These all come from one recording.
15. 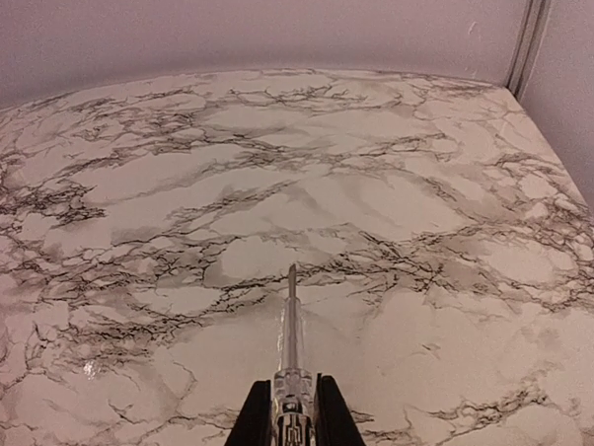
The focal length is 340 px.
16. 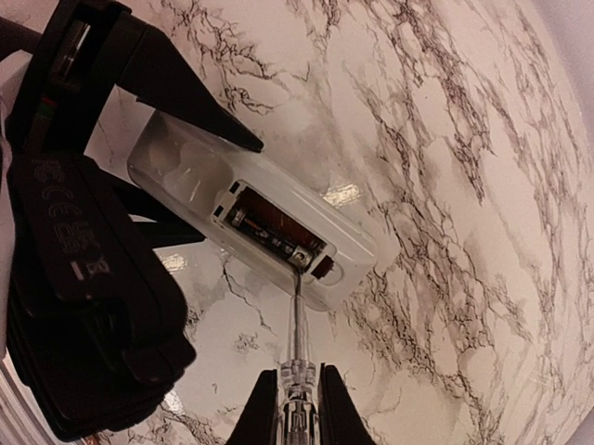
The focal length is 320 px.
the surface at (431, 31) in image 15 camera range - 0.474 m
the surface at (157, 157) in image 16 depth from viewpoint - 0.138 m
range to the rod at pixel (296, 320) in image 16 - 0.118 m
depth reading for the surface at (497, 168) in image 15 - 0.350 m
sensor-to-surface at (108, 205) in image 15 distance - 0.324 m
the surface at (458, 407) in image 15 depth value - 0.193 m
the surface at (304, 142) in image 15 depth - 0.379 m
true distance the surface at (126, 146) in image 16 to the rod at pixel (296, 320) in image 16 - 0.156 m
